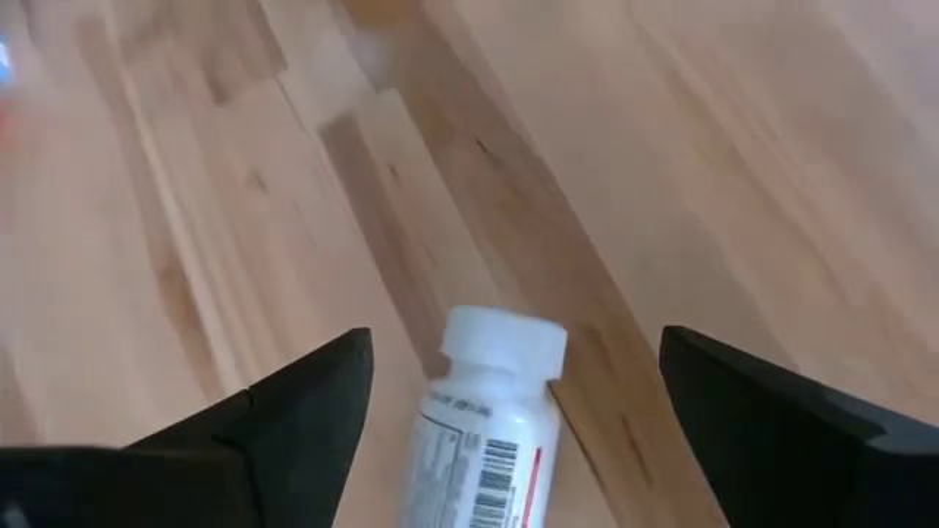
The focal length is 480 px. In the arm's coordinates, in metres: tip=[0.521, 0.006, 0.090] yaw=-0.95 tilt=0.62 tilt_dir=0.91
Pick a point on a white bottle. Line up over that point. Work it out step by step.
White bottle: pixel (492, 418)
Spot straight below the gripper: (540, 353)
Gap right in the image ≈ -0.015 m
Gap up in the image ≈ -0.020 m
Image right, in the arm's axes = (cos(yaw), sin(yaw)) = (cos(-0.95), sin(-0.95)) = (0.582, -0.813)
Image up, in the arm's axes = (-sin(yaw), cos(yaw)) = (0.813, 0.582)
Move = gap right × image right + gap up × image up = -0.015 × (0.582, -0.813) + (-0.020) × (0.813, 0.582) = (-0.025, 0.001) m
Goal = tip + move = (0.521, 0.006) + (-0.025, 0.001) = (0.496, 0.007) m
Length of the move = √((-0.025)² + 0.001²) = 0.025 m
Already lined up (within 0.02 m)? 0.025 ≥ 0.02, so no
